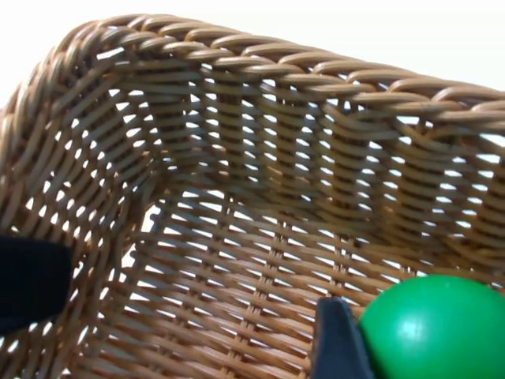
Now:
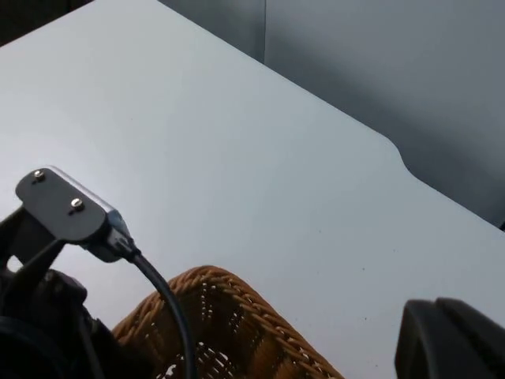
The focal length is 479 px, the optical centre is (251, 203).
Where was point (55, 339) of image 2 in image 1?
moved
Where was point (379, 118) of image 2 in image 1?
out of view
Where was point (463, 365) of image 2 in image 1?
on the gripper
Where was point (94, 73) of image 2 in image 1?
out of view
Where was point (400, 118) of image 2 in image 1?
out of view
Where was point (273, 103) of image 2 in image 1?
out of view
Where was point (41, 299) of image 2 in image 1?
moved
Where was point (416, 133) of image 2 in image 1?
out of view
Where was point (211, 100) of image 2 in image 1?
out of view
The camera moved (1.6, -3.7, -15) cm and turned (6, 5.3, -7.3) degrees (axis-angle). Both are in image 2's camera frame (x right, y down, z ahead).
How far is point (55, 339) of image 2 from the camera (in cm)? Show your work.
Same point in image 1: it moved, so can't triangulate
Depth ≈ 23.9 cm
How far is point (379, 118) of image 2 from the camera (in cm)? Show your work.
Same point in image 1: out of view, so can't triangulate
Depth ≈ 61.1 cm
